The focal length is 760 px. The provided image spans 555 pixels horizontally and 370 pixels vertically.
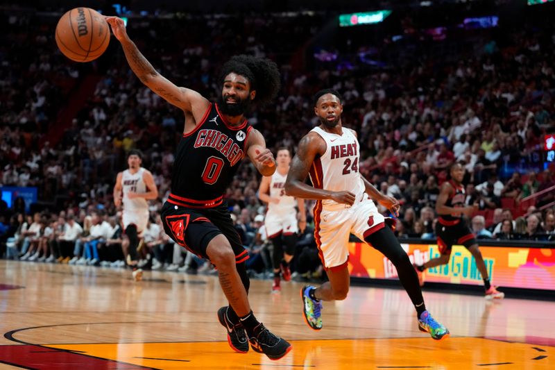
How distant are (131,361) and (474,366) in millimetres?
2468

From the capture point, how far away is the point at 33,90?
31.0 metres

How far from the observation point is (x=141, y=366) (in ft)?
16.6

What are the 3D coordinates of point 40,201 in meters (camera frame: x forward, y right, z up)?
(25.97, -8.10, -0.57)

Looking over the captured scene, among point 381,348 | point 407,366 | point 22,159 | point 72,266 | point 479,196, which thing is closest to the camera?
point 407,366

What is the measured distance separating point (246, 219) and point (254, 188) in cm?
264

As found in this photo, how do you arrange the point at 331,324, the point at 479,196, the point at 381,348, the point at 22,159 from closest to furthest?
the point at 381,348, the point at 331,324, the point at 479,196, the point at 22,159

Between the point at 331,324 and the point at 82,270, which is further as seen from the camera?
the point at 82,270

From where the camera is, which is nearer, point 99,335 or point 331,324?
point 99,335

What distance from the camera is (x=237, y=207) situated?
1858cm

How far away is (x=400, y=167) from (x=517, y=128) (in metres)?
2.84

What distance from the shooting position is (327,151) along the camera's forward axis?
7.05 m

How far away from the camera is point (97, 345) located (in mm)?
6047

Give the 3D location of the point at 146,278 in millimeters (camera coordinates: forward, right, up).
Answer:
(15570, -2696, -1907)

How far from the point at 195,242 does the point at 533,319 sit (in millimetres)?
5436

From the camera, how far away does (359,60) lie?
28484 millimetres

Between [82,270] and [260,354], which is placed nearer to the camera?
[260,354]

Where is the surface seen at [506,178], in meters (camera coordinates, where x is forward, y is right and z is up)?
(16.72, 5.05, 0.15)

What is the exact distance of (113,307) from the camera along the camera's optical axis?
9.25 m

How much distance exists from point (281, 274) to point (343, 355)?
1080cm

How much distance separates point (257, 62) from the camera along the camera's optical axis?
6.23 metres

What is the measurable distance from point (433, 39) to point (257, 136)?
2259 cm

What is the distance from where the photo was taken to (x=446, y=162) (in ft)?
58.5
